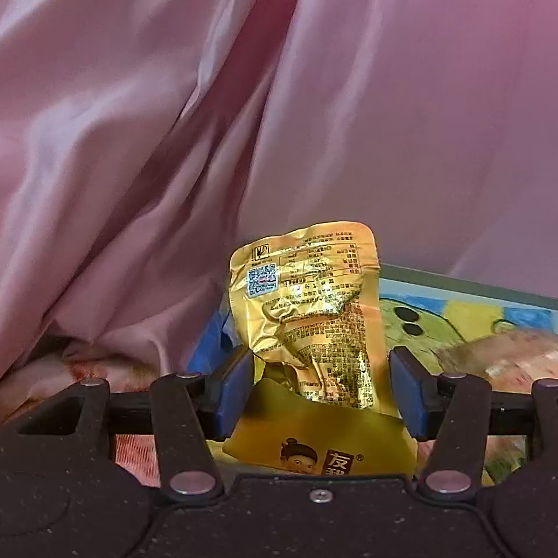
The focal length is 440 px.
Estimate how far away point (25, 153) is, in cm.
21.2
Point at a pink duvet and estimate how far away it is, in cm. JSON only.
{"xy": [123, 66], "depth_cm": 28.5}
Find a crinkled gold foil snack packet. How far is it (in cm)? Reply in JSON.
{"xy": [304, 288], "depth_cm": 14.8}
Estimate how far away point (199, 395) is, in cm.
10.0
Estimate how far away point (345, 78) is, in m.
0.318
